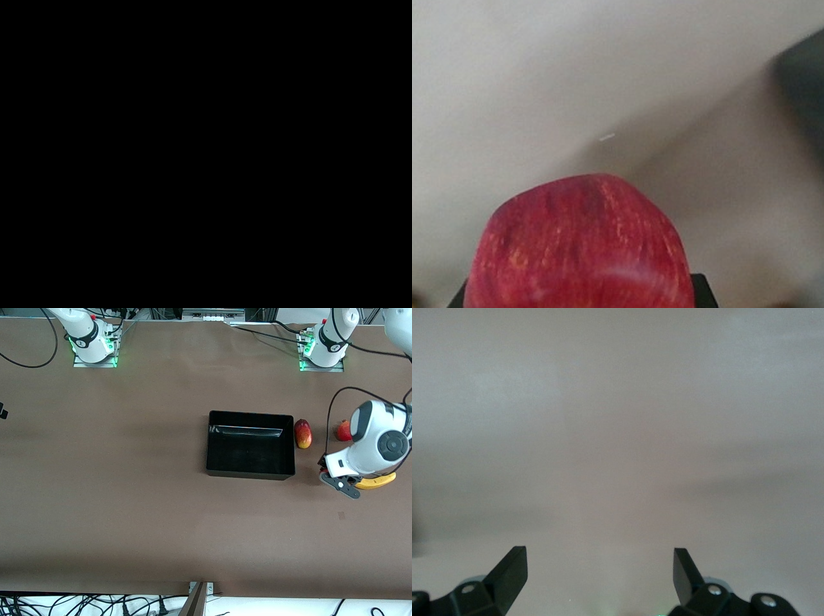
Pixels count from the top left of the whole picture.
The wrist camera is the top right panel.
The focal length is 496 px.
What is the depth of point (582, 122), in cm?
26.7
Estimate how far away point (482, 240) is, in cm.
13.4
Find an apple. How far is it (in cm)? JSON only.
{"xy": [578, 292], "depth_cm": 11.3}
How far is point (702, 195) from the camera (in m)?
0.279
